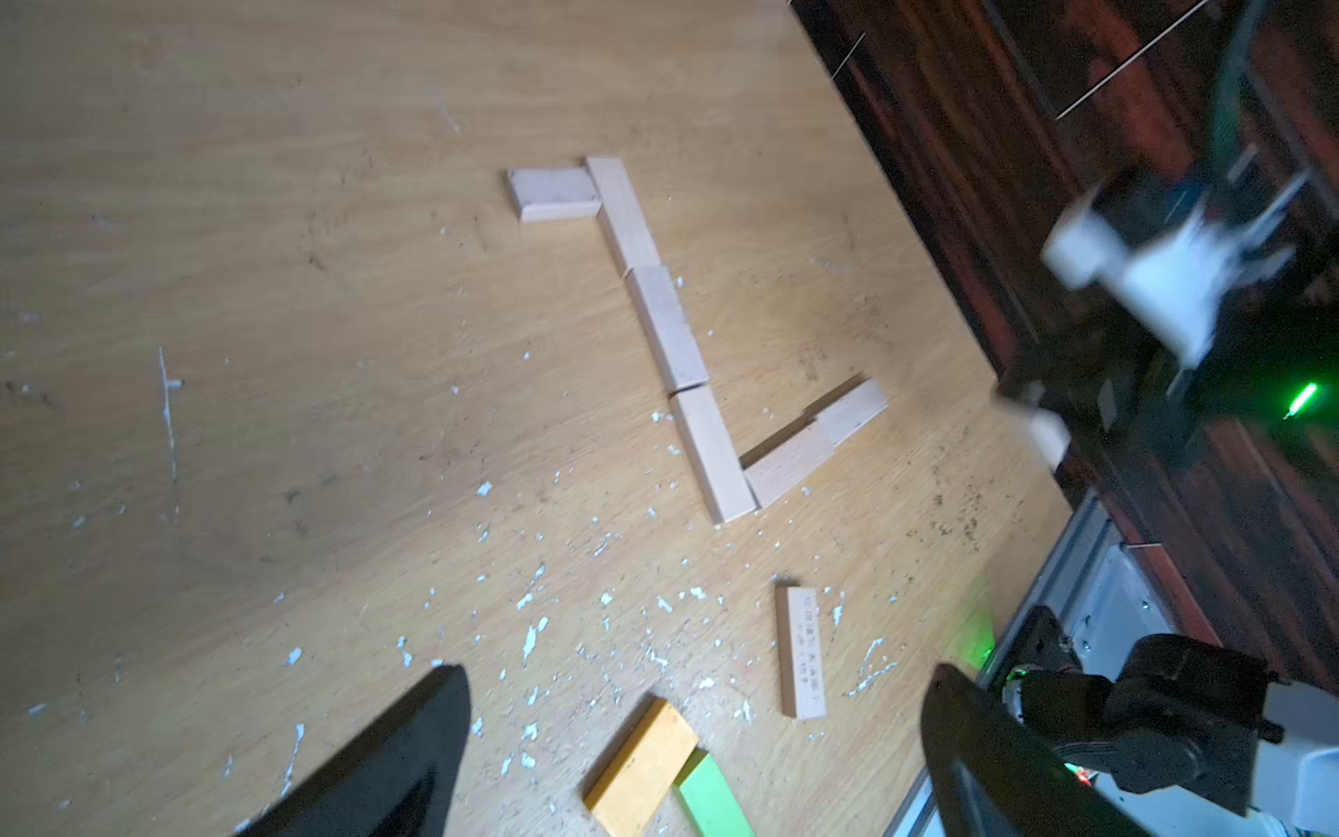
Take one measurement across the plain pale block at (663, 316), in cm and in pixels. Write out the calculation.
Physical span: about 9.1 cm
Opposite edges: (645, 267), (689, 387)
Apparent span = sqrt((689 - 645)^2 + (387 - 267)^2) = 128 px
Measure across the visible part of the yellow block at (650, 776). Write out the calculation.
Physical span: about 3.2 cm
Opposite edges: (617, 753), (668, 790)
Apparent span = sqrt((668 - 617)^2 + (790 - 753)^2) = 63 px
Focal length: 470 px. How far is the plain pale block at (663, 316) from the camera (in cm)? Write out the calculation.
Depth = focal length * physical span / apparent span = 470 * 9.1 / 128 = 33.4 cm
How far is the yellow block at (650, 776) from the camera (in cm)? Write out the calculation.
Depth = focal length * physical span / apparent span = 470 * 3.2 / 63 = 23.9 cm
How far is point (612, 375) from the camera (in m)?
0.322
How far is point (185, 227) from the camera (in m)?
0.235
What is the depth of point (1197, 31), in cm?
39.7
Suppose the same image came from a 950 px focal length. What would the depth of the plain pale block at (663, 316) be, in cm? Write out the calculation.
Depth = focal length * physical span / apparent span = 950 * 9.1 / 128 = 67.5 cm
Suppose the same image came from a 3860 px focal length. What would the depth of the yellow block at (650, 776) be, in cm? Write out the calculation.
Depth = focal length * physical span / apparent span = 3860 * 3.2 / 63 = 196.1 cm
